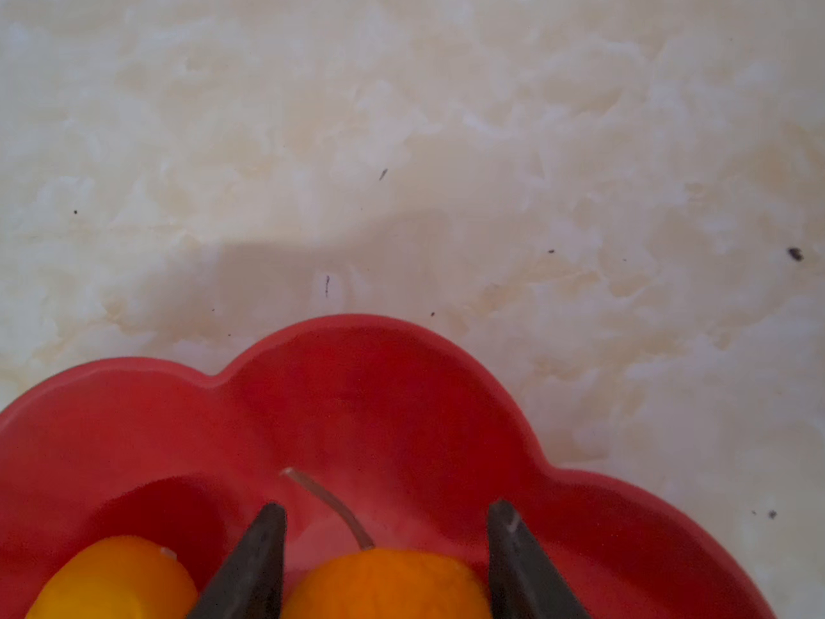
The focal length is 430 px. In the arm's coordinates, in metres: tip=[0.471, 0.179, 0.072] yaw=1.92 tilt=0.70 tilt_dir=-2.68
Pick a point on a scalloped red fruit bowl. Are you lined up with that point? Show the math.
Scalloped red fruit bowl: pixel (150, 449)
Where the gripper would land if lowered vertically: (378, 526)
Offset right in the picture ≈ -0.069 m
Offset up in the picture ≈ 0.012 m
Picture right, in the arm's axes = (cos(yaw), sin(yaw)) = (cos(1.92), sin(1.92)) = (-0.342, 0.940)
Picture up, in the arm's axes = (-sin(yaw), cos(yaw)) = (-0.940, -0.342)
Move = offset right × picture right + offset up × picture up = -0.069 × (-0.342, 0.940) + 0.012 × (-0.940, -0.342) = (0.012, -0.069) m
Target = tip + move = (0.471, 0.179) + (0.012, -0.069) = (0.483, 0.110) m
Length of the move = √(0.012² + (-0.069)²) = 0.070 m
Lined up (within 0.02 m)? 0.070 ≥ 0.02, so no
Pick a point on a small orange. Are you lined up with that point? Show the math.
Small orange: pixel (111, 606)
Where the gripper would land if lowered vertically: (378, 526)
Offset right in the picture ≈ -0.072 m
Offset up in the picture ≈ -0.024 m
Picture right, in the arm's axes = (cos(yaw), sin(yaw)) = (cos(1.92), sin(1.92)) = (-0.342, 0.940)
Picture up, in the arm's axes = (-sin(yaw), cos(yaw)) = (-0.940, -0.342)
Move = offset right × picture right + offset up × picture up = -0.072 × (-0.342, 0.940) + (-0.024) × (-0.940, -0.342) = (0.047, -0.059) m
Target = tip + move = (0.471, 0.179) + (0.047, -0.059) = (0.518, 0.120) m
Length of the move = √(0.047² + (-0.059)²) = 0.075 m
Lined up (within 0.02 m)? 0.075 ≥ 0.02, so no
